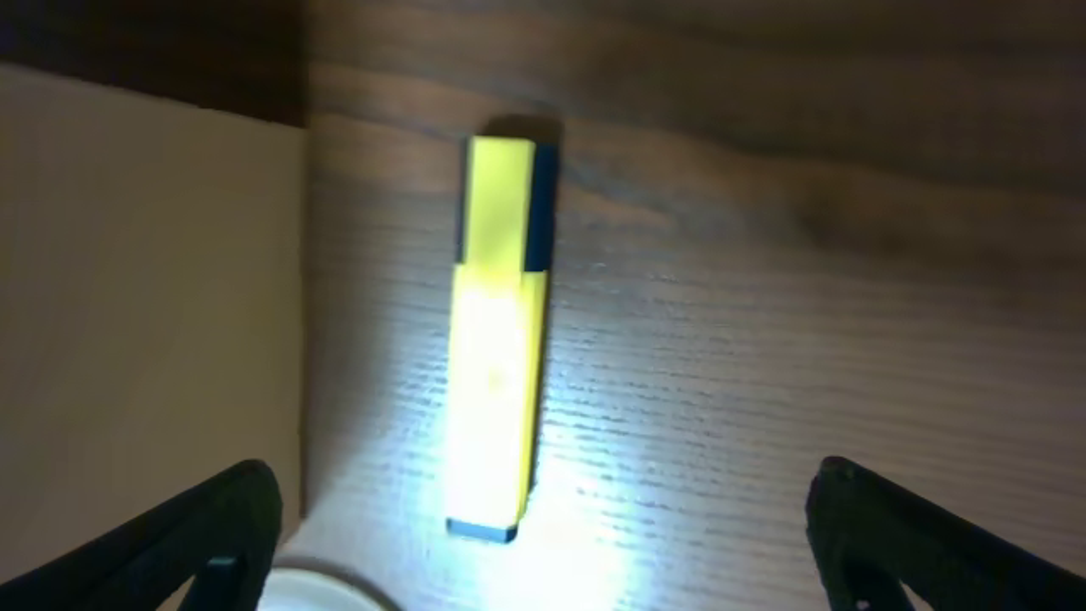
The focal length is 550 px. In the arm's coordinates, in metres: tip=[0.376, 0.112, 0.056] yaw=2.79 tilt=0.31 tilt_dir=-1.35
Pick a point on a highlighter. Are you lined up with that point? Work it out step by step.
Highlighter: pixel (494, 374)
Where the gripper would land: (578, 386)
Error right in the image ≈ -0.022 m
Error up in the image ≈ 0.006 m
Image right, in the arm's axes = (cos(yaw), sin(yaw)) = (cos(2.79), sin(2.79)) = (-0.939, 0.344)
Image up, in the arm's axes = (-sin(yaw), cos(yaw)) = (-0.344, -0.939)
Move = error right × image right + error up × image up = -0.022 × (-0.939, 0.344) + 0.006 × (-0.344, -0.939) = (0.019, -0.013) m
Goal = tip + move = (0.376, 0.112) + (0.019, -0.013) = (0.395, 0.099) m
Distance to move = √(0.019² + (-0.013)²) = 0.023 m
Lined up (within 0.02 m)? 0.023 ≥ 0.02, so no
